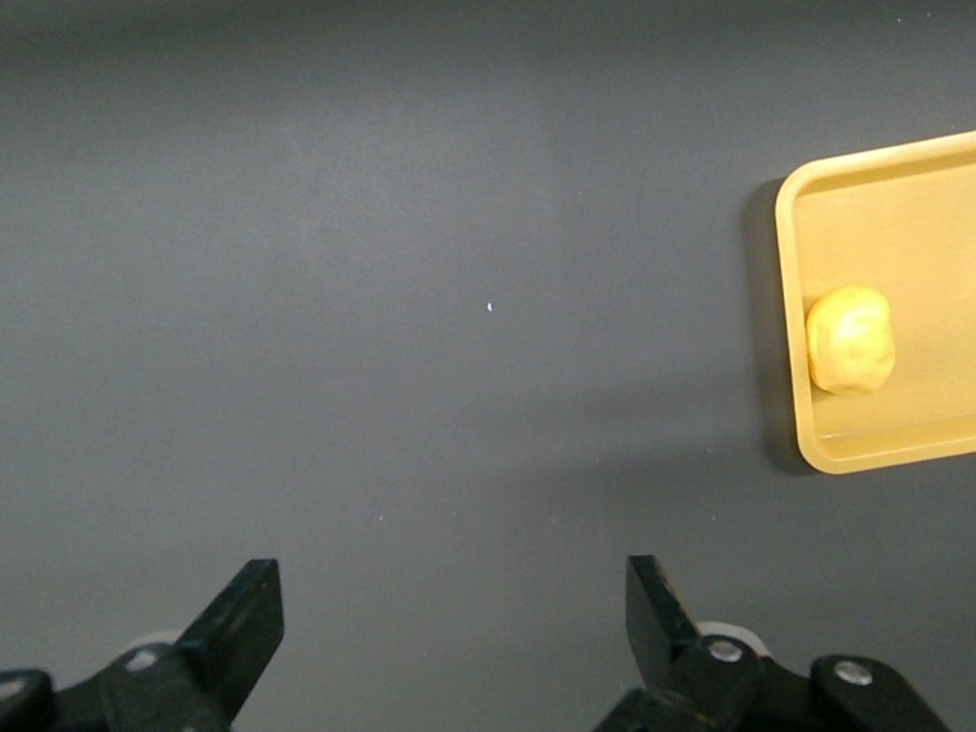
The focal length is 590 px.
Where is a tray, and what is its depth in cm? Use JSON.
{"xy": [882, 220], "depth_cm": 49.6}
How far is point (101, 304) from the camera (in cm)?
51.7
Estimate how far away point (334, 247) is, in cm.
50.7
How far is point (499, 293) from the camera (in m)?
0.51
